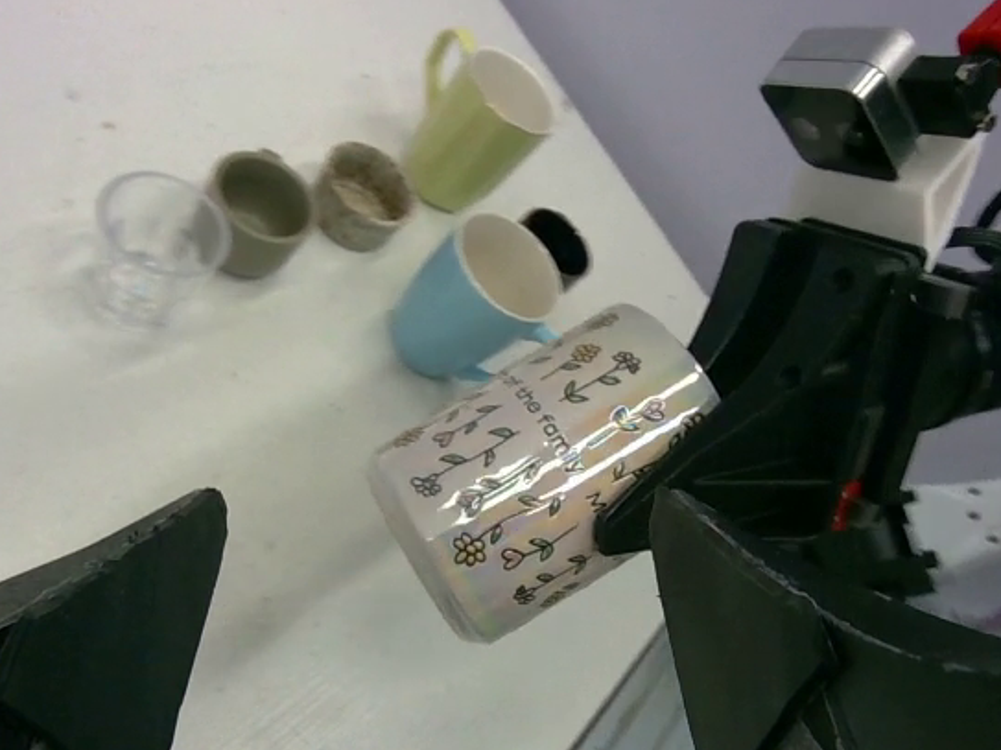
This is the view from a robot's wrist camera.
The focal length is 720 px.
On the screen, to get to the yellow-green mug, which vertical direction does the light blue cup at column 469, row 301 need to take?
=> Up
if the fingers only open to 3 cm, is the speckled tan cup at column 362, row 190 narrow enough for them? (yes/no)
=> No
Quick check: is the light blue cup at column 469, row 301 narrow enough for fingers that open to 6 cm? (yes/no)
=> No
